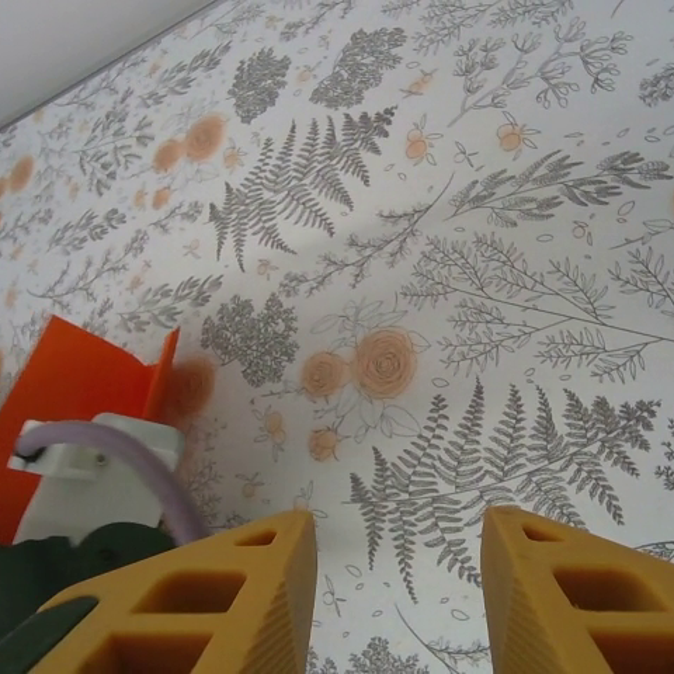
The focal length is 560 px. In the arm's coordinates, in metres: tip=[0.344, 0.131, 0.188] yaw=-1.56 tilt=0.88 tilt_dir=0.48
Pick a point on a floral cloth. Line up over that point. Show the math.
Floral cloth: pixel (480, 253)
Spot straight below the gripper: (592, 516)
Gap right in the picture ~ -0.043 m
Gap up in the picture ~ 0.132 m
Picture right, in the arm's axes = (cos(yaw), sin(yaw)) = (cos(-1.56), sin(-1.56)) = (0.011, -1.000)
Picture up, in the arm's axes = (-sin(yaw), cos(yaw)) = (1.000, 0.011)
Move = gap right * picture right + gap up * picture up = -0.043 * (0.011, -1.000) + 0.132 * (1.000, 0.011) = (0.132, 0.044) m
New position = tip + move = (0.344, 0.131) + (0.132, 0.044) = (0.476, 0.175) m
Distance to move = sqrt(0.132**2 + 0.044**2) = 0.139 m
Lined up before moving (within 0.02 m)? 0.139 >= 0.02, so no
